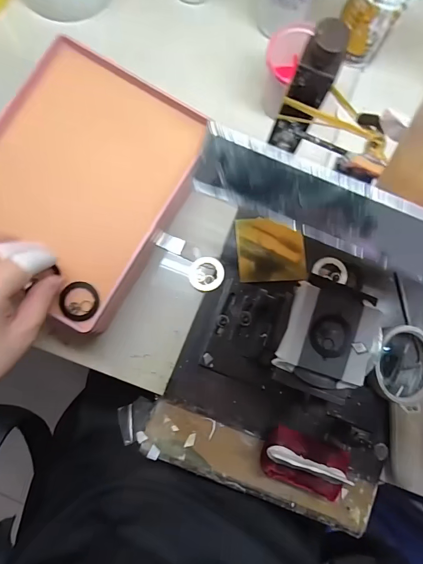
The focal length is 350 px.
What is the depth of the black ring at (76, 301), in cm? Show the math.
Edge pixels: (58, 301), (100, 301)
Real size ≈ 4.0 cm
Size in pixels = 100 − 58 = 42 px
Depth = focal length × real size ÷ size in pixels = 350 × 4.0 ÷ 42 = 33.3 cm
